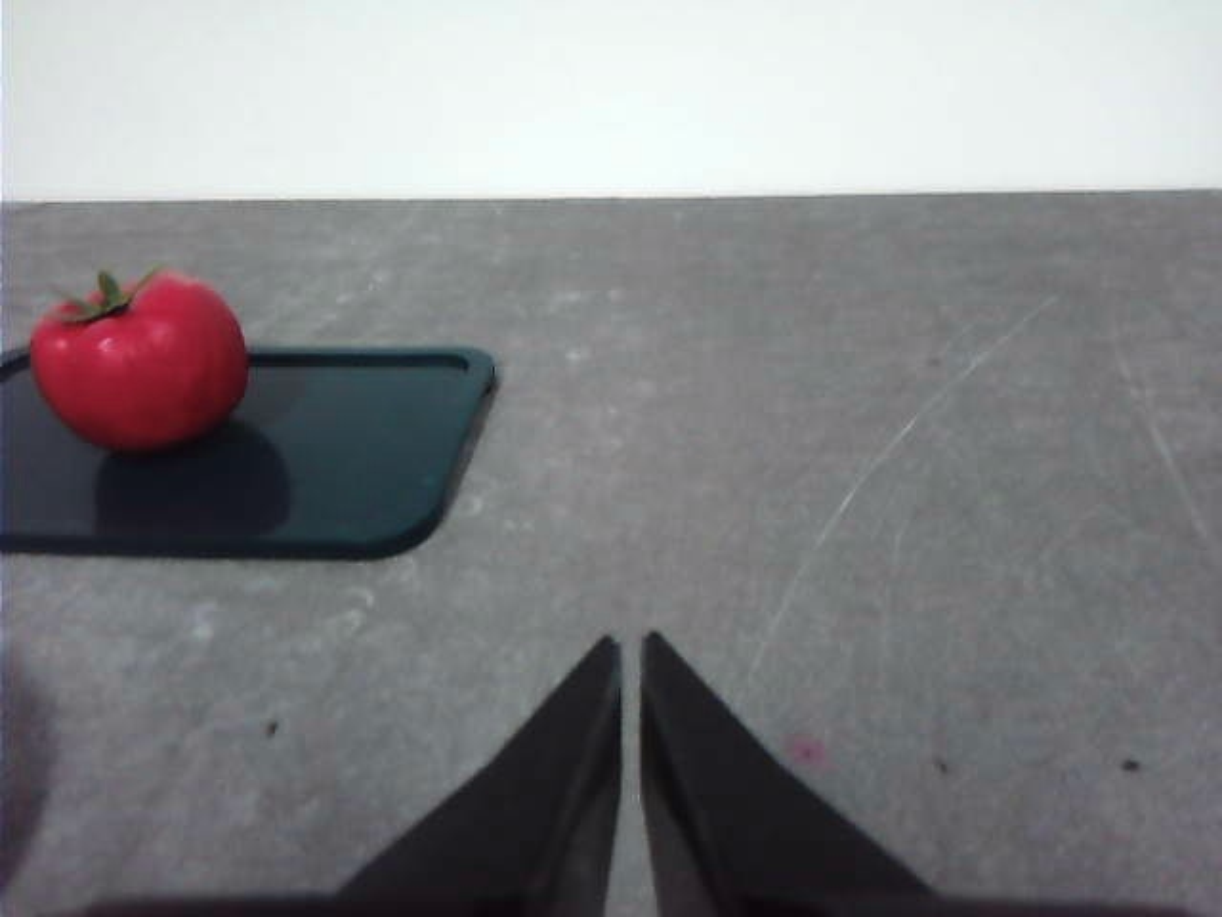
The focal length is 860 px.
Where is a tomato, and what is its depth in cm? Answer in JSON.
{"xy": [138, 360], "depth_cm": 34.5}
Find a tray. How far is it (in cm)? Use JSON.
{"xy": [361, 459], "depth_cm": 37.3}
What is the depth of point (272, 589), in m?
0.312
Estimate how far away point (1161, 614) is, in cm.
29.0
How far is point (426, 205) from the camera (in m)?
0.682
